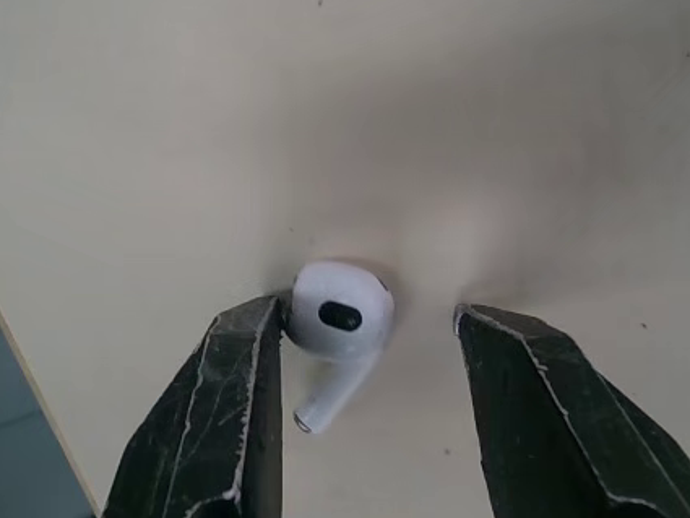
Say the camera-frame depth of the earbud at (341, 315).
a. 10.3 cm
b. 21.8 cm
a.
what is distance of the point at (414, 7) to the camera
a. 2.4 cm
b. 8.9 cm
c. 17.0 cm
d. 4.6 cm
b.
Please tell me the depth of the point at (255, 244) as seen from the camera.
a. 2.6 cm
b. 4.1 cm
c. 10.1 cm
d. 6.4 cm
c.
